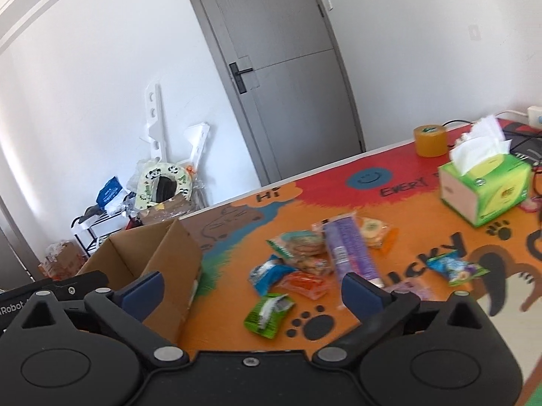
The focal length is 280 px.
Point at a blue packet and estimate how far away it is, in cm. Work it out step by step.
Pixel: (268, 273)
Edges: (253, 286), (284, 263)
Apparent span = √((284 - 253)² + (286 - 263)²) = 39 px
Physical span ≈ 4.8 cm
Depth = focal length · physical span / apparent span = 280 · 4.8 / 39 = 34.5 cm
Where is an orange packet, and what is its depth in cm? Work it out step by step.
Pixel: (305, 284)
Edges: (301, 295), (307, 273)
Apparent span = √((307 - 301)² + (295 - 273)²) = 23 px
Physical span ≈ 2.6 cm
Depth = focal length · physical span / apparent span = 280 · 2.6 / 23 = 31.7 cm
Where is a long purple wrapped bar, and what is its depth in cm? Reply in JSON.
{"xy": [350, 250], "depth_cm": 30.1}
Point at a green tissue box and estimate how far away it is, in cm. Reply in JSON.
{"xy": [486, 185], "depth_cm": 25.3}
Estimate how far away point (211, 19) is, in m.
1.565
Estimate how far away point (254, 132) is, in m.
1.914
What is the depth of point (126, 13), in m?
1.489
